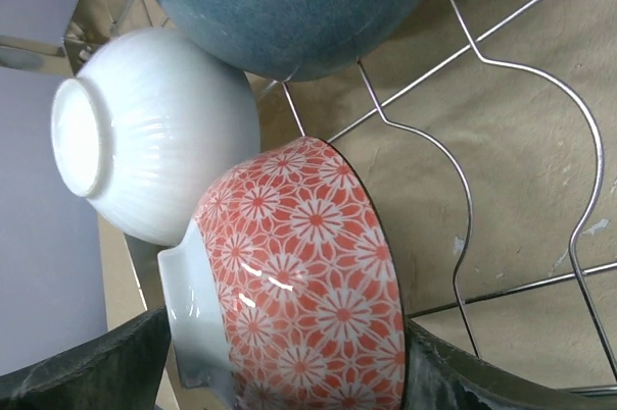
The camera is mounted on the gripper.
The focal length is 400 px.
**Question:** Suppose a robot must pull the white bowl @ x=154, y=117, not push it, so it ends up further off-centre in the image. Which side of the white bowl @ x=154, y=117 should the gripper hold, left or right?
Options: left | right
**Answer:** left

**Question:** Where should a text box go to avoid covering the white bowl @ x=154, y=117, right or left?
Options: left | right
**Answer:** right

